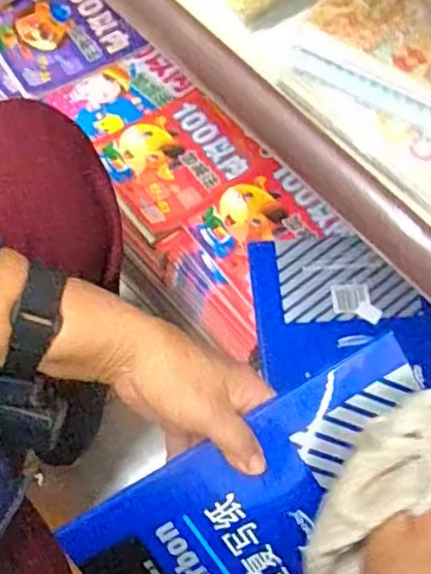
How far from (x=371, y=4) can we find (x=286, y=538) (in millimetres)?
365

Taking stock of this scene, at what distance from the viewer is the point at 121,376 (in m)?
0.390

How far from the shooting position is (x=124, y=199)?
0.670 meters

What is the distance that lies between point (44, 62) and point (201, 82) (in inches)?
13.38

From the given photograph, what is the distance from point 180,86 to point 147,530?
552mm

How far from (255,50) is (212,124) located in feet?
0.895

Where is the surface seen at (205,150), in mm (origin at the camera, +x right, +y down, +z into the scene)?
(-12, -149, 735)

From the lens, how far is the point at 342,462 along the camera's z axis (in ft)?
1.316

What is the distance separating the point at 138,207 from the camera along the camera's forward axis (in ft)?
2.208

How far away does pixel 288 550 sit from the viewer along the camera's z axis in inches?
16.55

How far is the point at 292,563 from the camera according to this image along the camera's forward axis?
423 millimetres

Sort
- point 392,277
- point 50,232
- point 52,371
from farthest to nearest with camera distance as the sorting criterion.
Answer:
point 392,277, point 50,232, point 52,371

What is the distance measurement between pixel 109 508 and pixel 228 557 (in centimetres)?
9.0

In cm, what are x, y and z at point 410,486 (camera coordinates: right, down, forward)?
(11.7, 12.0, 37.7)

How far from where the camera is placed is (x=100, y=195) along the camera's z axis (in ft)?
1.719

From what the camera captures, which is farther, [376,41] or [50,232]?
[50,232]

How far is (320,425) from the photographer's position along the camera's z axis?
1.338ft

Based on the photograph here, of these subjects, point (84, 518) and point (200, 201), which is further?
point (200, 201)

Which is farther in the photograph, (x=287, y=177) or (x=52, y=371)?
(x=287, y=177)

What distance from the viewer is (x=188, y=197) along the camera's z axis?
0.696 metres

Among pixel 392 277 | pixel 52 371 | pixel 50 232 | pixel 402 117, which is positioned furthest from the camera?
pixel 392 277

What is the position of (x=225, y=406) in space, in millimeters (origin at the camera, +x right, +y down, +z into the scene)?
(6, 74, 385)

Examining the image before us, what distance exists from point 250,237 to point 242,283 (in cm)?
5.6
